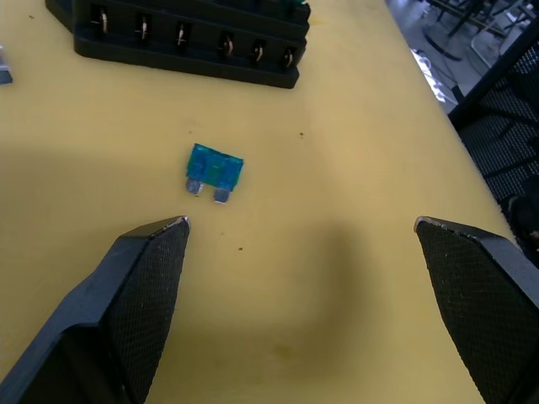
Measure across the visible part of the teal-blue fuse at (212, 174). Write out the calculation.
Real size: about 1.8 cm
Endpoints: (187, 166), (237, 183)
Apparent size = sqrt((237 - 187)^2 + (183 - 166)^2) = 53 px
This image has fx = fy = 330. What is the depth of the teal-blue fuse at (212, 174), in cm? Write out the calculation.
Depth = focal length * real size / apparent size = 330 * 1.8 / 53 = 11.2 cm
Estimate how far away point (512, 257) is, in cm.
6.9
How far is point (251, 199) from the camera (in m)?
0.12
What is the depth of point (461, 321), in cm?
7.9
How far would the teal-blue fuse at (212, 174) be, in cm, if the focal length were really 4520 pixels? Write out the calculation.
Depth = focal length * real size / apparent size = 4520 * 1.8 / 53 = 153.5 cm
